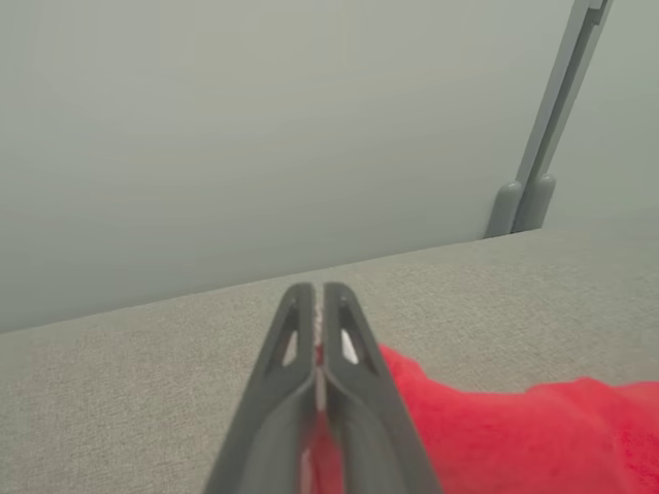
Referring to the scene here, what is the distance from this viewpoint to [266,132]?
58.9cm

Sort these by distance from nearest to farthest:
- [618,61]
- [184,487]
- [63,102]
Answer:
[184,487]
[63,102]
[618,61]

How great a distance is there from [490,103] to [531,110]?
0.075m

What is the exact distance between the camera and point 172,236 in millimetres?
632

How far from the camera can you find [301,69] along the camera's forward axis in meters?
0.559

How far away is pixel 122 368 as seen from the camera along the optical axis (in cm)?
29.9

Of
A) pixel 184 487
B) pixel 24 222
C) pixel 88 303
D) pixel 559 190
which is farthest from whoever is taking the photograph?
pixel 559 190

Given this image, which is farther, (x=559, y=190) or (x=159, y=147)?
(x=559, y=190)

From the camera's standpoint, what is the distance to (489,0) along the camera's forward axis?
58.8 centimetres

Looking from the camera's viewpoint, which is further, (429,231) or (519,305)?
(429,231)

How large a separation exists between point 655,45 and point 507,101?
0.239 m

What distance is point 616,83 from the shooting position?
0.731 metres

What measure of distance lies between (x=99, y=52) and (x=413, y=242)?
495 mm

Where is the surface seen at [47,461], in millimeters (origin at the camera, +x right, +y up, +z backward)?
(-141, -107, -245)

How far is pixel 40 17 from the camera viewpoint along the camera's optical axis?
1.459 feet

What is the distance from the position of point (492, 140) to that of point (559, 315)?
417 millimetres

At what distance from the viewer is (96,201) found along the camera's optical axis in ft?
1.860

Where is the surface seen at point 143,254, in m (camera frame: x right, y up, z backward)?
(-0.234, -0.009, -0.633)

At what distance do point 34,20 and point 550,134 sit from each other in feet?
2.166

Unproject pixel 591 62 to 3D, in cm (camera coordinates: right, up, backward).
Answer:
(35.5, 25.1, -69.2)

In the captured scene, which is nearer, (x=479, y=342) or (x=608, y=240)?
(x=479, y=342)

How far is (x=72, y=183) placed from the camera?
54.6 centimetres

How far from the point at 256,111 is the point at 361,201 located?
0.201 m
